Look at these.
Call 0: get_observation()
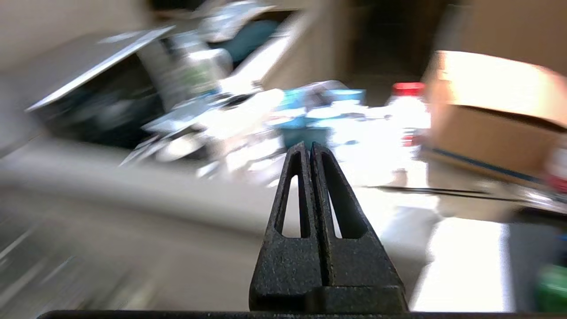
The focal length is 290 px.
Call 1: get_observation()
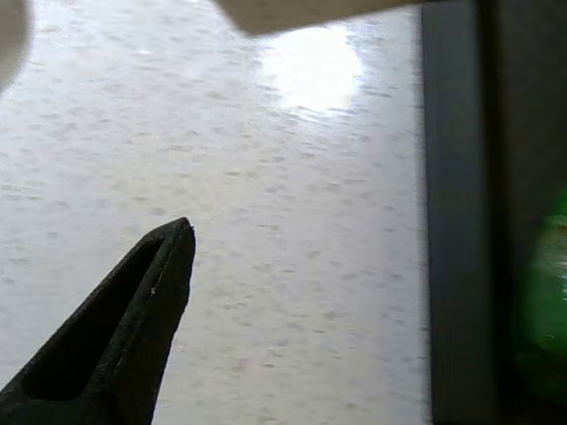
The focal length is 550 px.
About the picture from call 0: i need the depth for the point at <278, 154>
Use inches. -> 30
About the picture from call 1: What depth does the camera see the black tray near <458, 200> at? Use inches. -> 8
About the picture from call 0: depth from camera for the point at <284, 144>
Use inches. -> 30
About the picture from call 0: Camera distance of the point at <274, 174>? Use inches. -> 28
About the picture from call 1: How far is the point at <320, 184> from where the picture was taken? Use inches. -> 10
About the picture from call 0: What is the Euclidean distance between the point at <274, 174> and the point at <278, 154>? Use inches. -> 3
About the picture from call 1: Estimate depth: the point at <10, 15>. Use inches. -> 12
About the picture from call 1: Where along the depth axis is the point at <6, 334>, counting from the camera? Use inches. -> 11
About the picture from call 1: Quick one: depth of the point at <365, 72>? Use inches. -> 10
